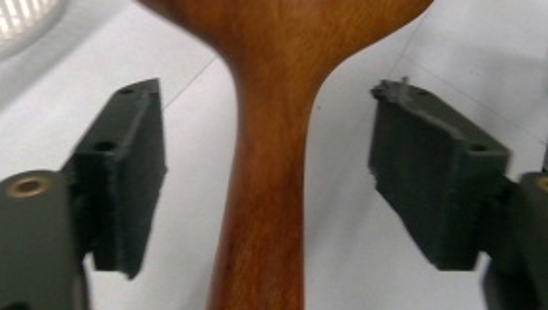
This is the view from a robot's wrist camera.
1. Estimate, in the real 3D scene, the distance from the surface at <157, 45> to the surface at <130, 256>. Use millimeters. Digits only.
180
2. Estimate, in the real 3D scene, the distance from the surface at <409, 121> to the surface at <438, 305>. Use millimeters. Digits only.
140
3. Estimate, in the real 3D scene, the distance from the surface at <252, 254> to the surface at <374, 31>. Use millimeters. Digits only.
56
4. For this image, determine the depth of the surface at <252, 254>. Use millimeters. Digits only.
88
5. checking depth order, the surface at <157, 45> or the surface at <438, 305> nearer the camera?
surface at <438, 305>
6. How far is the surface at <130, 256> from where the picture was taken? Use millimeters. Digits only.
86
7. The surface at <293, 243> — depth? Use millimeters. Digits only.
91
